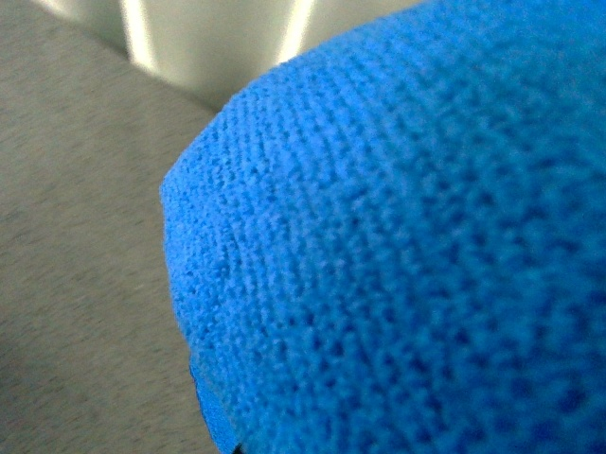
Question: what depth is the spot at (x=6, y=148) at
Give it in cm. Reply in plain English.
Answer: The spot at (x=6, y=148) lies at roughly 33.6 cm from the camera.

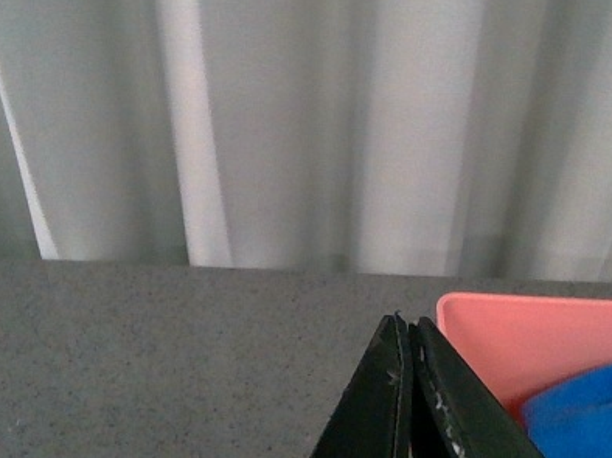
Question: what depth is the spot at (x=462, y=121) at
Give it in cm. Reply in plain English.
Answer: The spot at (x=462, y=121) lies at roughly 47.7 cm from the camera.

